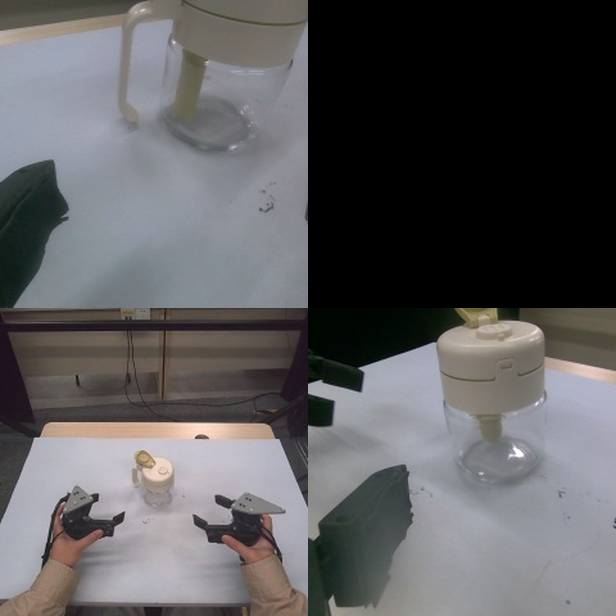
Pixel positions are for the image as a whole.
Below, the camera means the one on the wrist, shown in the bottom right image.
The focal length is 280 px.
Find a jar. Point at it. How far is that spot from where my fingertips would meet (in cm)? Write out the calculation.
Where the fingertips would meet: at (511, 477), depth: about 11.2 cm
Jar: at (494, 404), depth: about 19.3 cm
Ahead = object depth - fingertip depth = 19.3 - 11.2 = 8.1 cm
Right of the fingertips: about -0.5 cm
Down from the fingertips: about -4.6 cm
Total distance = sqrt(ahead^2 + right^2 + down^2) = sqrt(8.1^2 + (-0.5)^2 + (-4.6)^2) = 9.3 cm
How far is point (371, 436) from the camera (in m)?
0.320
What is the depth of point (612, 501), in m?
0.216
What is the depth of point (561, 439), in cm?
28.6
